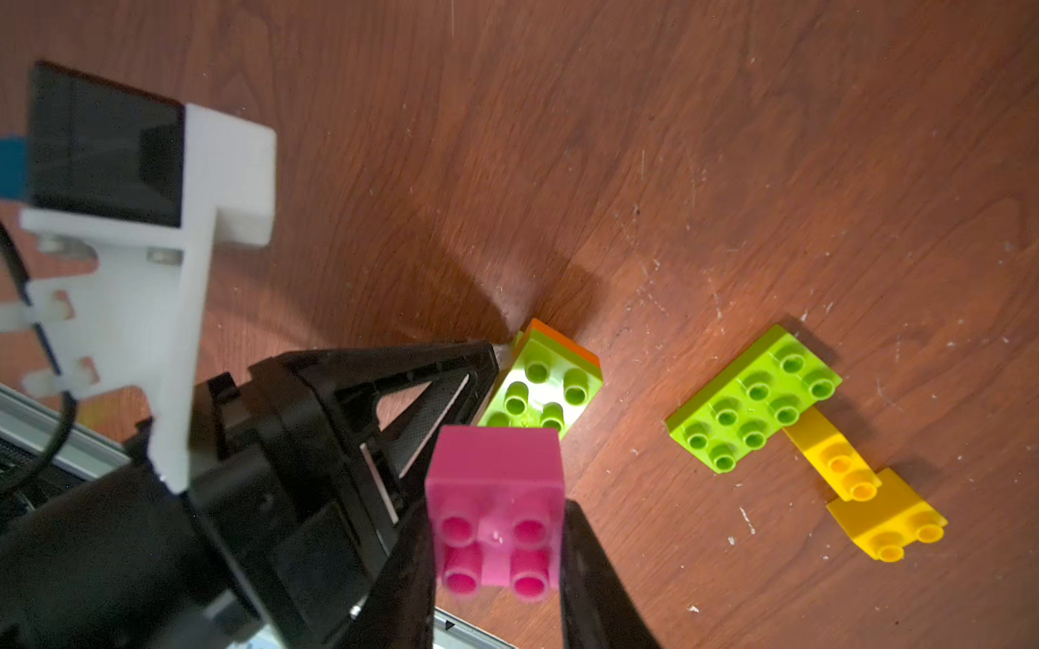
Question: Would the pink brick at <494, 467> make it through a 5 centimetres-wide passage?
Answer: yes

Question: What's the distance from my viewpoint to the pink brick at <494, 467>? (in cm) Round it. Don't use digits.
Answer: eight centimetres

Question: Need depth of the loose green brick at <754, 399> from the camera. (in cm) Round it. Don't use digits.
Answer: fifteen centimetres

